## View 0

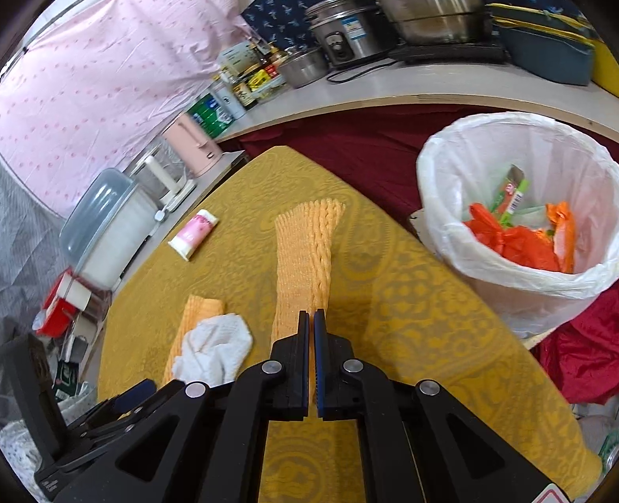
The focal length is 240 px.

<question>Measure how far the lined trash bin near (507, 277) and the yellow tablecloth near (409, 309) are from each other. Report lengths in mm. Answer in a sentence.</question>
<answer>The actual distance between the lined trash bin near (507, 277) and the yellow tablecloth near (409, 309) is close to 75 millimetres.</answer>
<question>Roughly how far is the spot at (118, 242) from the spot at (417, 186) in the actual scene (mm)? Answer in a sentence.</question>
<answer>In the real scene, the spot at (118, 242) and the spot at (417, 186) are separated by 956 millimetres, point to point.</answer>
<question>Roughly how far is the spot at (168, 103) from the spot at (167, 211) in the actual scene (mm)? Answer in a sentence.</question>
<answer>The actual distance between the spot at (168, 103) and the spot at (167, 211) is close to 520 millimetres.</answer>
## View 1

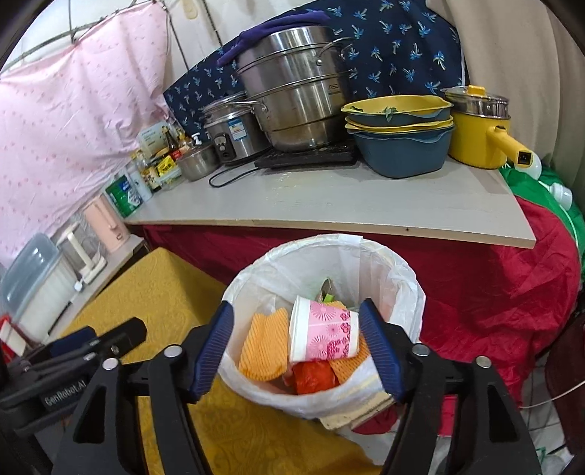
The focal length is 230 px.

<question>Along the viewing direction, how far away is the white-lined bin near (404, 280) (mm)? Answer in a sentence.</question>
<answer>The camera sees the white-lined bin near (404, 280) at a depth of 238 millimetres.</answer>
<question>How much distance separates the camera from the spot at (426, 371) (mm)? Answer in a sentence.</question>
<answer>From the lens, the spot at (426, 371) is about 59 millimetres away.</answer>
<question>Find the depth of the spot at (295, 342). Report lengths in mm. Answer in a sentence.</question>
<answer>Along the camera's viewing axis, the spot at (295, 342) is 253 millimetres out.</answer>
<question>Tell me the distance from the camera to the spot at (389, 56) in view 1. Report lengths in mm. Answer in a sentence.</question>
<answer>From the lens, the spot at (389, 56) in view 1 is about 547 millimetres away.</answer>
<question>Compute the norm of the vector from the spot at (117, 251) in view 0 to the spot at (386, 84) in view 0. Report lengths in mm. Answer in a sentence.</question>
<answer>The real-world distance between the spot at (117, 251) in view 0 and the spot at (386, 84) in view 0 is approximately 910 millimetres.</answer>
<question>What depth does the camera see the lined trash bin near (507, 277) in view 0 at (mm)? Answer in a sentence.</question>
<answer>Seen from the camera, the lined trash bin near (507, 277) in view 0 lies at a depth of 119 millimetres.</answer>
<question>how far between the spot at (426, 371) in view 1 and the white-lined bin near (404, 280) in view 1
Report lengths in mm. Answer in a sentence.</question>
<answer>The spot at (426, 371) in view 1 and the white-lined bin near (404, 280) in view 1 sit about 197 millimetres from each other.</answer>
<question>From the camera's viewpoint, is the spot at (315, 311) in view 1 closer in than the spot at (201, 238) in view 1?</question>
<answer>Yes</answer>
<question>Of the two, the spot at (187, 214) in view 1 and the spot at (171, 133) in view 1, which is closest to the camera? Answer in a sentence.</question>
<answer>Of the spot at (187, 214) in view 1 and the spot at (171, 133) in view 1, the shallower in depth is the spot at (187, 214) in view 1.</answer>
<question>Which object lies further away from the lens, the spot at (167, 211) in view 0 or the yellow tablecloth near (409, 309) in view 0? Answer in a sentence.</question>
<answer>In terms of distance to the camera, between the spot at (167, 211) in view 0 and the yellow tablecloth near (409, 309) in view 0 the larger belongs to the spot at (167, 211) in view 0.</answer>
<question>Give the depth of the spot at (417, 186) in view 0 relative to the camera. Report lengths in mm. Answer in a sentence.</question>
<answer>The estimated depth of the spot at (417, 186) in view 0 from the camera is 618 millimetres.</answer>
